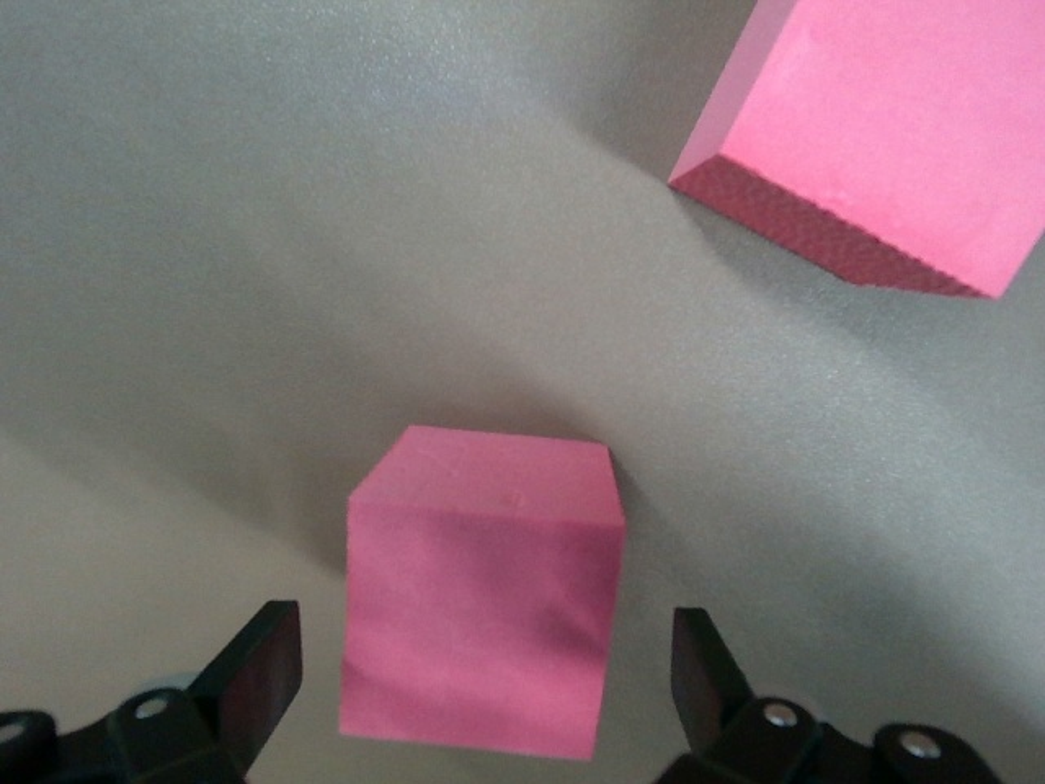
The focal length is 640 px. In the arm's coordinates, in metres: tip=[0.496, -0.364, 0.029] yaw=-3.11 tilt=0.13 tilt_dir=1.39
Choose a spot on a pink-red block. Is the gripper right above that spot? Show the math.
Pink-red block: at (484, 590)
Spot straight below the gripper: (487, 638)
Gap right in the image ≈ 0.002 m
Gap up in the image ≈ 0.027 m
Image right, in the arm's axes = (cos(yaw), sin(yaw)) = (cos(-3.11), sin(-3.11)) = (-1.000, -0.032)
Image up, in the arm's axes = (-sin(yaw), cos(yaw)) = (0.032, -1.000)
Move = gap right · image right + gap up · image up = 0.002 · (-1.000, -0.032) + 0.027 · (0.032, -1.000) = (-0.001, -0.027) m
Goal = tip + move = (0.496, -0.364) + (-0.001, -0.027) = (0.495, -0.391) m
Distance to move = √((-0.001)² + (-0.027)²) = 0.027 m
Lined up (within 0.02 m)? 0.027 ≥ 0.02, so no
